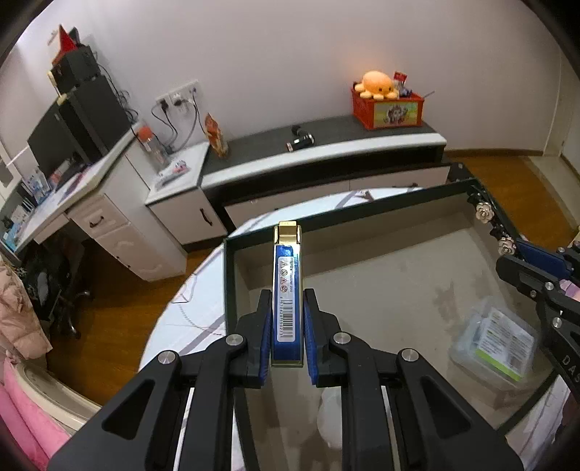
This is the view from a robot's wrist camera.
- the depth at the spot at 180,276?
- About 1143 mm.
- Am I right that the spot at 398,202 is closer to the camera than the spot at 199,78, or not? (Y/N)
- Y.
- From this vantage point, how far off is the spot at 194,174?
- About 909 mm.
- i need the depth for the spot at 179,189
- About 875 mm.
